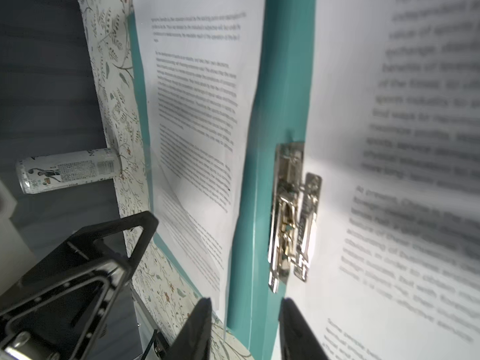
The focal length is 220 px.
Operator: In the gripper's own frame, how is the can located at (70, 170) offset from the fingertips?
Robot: 0.299 m to the left, 0.068 m down, 0.296 m forward
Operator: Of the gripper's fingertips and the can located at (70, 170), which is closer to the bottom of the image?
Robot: the gripper's fingertips
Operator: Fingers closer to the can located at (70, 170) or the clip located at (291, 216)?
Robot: clip
